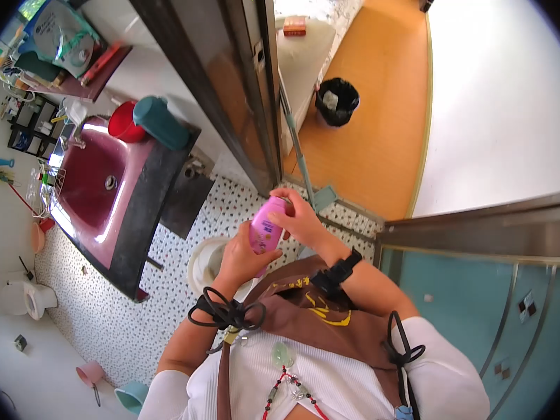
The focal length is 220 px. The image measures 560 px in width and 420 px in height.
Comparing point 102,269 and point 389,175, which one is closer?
point 102,269

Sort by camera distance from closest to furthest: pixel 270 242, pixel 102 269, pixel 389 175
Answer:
pixel 270 242
pixel 102 269
pixel 389 175

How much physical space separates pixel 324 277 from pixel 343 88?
1.066m

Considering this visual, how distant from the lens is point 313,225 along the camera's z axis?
1.280 feet

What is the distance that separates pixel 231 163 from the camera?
48.39 inches

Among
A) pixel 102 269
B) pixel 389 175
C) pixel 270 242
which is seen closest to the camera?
pixel 270 242

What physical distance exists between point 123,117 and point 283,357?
63.4 centimetres

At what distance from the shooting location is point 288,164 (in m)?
1.213

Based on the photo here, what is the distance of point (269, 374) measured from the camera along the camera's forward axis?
7.12 inches

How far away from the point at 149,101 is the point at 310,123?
113.5 centimetres

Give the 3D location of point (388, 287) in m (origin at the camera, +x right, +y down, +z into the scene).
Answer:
(0.188, 0.133, 0.323)

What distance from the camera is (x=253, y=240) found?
1.343ft

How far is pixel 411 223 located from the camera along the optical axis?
921 mm

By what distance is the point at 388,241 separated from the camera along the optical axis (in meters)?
1.012

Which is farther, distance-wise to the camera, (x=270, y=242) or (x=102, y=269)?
(x=102, y=269)

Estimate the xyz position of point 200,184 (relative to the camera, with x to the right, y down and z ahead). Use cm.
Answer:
(-33.9, -10.9, 87.6)

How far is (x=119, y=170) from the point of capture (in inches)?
23.25

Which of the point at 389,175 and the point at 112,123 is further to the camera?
the point at 389,175

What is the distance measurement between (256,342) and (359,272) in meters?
0.217

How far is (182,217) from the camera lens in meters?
0.882

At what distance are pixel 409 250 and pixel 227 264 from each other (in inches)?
31.60

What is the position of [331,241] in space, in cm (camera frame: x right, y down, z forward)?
(9.3, 5.6, 37.9)

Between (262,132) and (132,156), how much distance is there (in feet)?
1.262
